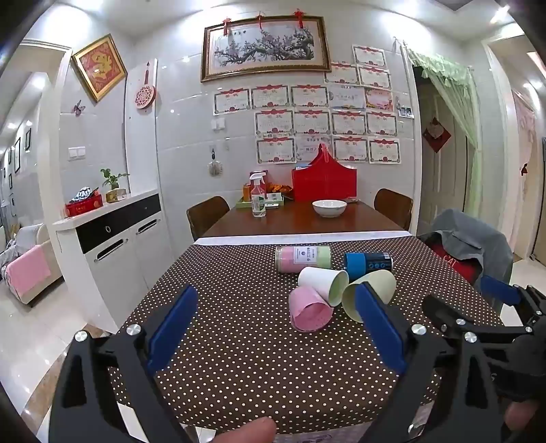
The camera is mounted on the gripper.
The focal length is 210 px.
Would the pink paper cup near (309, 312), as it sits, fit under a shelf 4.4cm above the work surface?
No
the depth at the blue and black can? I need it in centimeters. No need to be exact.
Approx. 43cm
